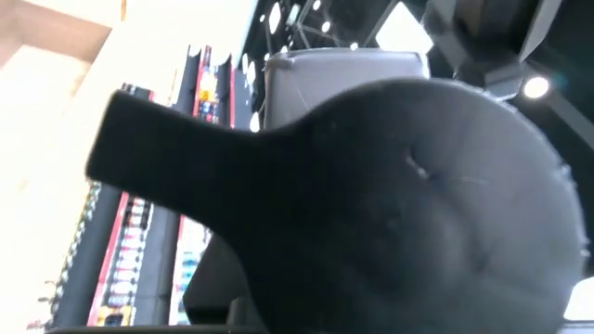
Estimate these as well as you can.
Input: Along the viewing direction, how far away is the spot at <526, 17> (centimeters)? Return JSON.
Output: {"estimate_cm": 16.6}
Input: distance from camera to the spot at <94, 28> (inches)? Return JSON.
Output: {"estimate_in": 34.6}
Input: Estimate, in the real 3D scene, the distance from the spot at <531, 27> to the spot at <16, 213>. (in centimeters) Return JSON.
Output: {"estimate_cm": 61.4}
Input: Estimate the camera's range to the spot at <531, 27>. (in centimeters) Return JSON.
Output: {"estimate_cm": 16.5}
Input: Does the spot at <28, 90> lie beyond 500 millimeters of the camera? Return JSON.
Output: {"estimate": true}
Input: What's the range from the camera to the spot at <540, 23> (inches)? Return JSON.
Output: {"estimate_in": 6.4}
